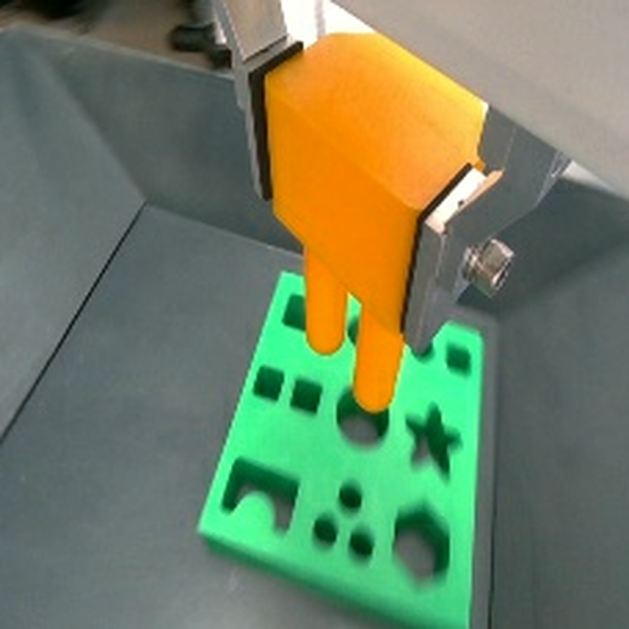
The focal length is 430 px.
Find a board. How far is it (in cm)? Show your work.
Pixel: (285, 473)
Edge pixels: (237, 411), (475, 490)
Size in pixels = √((475 − 237)² + (490 − 411)²) = 251 px
Physical size ≈ 22.8 cm
Depth = focal length × physical size ÷ size in pixels = 430 × 22.8 ÷ 251 = 39.1 cm
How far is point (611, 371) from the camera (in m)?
0.407
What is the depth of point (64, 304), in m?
0.500
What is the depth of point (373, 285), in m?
0.145
